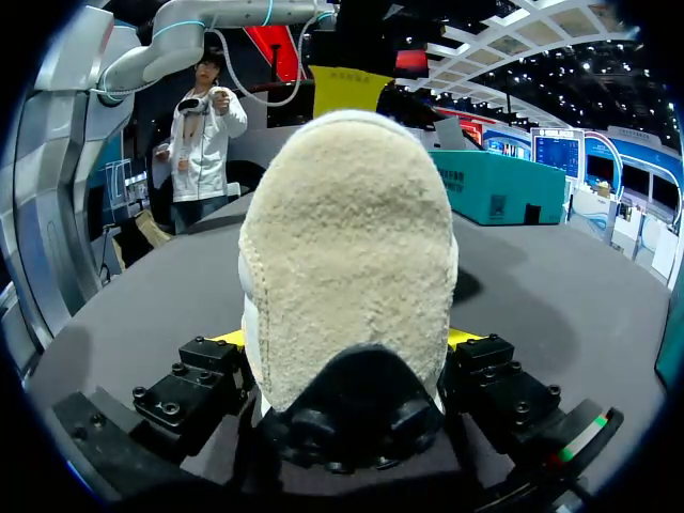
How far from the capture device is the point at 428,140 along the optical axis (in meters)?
2.428

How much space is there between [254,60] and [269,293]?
11.933ft

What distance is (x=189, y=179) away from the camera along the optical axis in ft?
3.455

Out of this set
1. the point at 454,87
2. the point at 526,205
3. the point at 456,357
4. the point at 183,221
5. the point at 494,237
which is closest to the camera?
the point at 456,357

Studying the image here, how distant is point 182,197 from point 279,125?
5.488 feet

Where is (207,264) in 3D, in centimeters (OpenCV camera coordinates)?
(-18.2, 2.4, 25.7)

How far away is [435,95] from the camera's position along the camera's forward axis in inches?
177.86

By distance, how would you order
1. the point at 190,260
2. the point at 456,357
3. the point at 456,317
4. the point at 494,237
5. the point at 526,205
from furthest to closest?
1. the point at 526,205
2. the point at 494,237
3. the point at 190,260
4. the point at 456,317
5. the point at 456,357

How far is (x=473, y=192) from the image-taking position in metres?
0.390

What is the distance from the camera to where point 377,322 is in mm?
54

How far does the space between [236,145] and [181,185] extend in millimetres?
1458

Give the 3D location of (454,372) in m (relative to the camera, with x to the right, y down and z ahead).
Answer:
(0.042, 0.050, 0.072)

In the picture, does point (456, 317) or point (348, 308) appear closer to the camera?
point (348, 308)

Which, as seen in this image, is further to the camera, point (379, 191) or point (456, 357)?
point (456, 357)

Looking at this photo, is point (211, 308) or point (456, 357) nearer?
point (456, 357)

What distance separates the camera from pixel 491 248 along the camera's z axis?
0.910 feet

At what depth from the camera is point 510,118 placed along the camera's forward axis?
424.9cm

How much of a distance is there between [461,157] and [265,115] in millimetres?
2510

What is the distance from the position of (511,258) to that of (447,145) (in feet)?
2.413

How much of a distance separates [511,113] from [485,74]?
1313 millimetres

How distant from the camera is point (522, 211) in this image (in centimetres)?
36.4

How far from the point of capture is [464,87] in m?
4.259

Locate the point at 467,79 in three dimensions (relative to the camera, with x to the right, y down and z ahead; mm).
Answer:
(3148, -4335, 4091)
